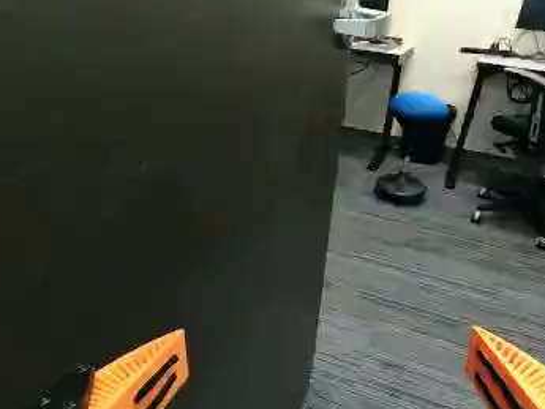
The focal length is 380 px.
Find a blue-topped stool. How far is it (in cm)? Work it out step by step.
Position in the image: (424, 117)
Edge pixels: (393, 200), (427, 94)
Size in the image = sqrt((427 - 393)^2 + (200 - 94)^2) = 111 px
Actual size: about 61.9 cm
Depth = focal length * actual size / size in the image = 380 * 61.9 / 111 = 211.9 cm
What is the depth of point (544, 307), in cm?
162.4
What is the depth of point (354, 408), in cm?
114.5
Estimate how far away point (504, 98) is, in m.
2.638
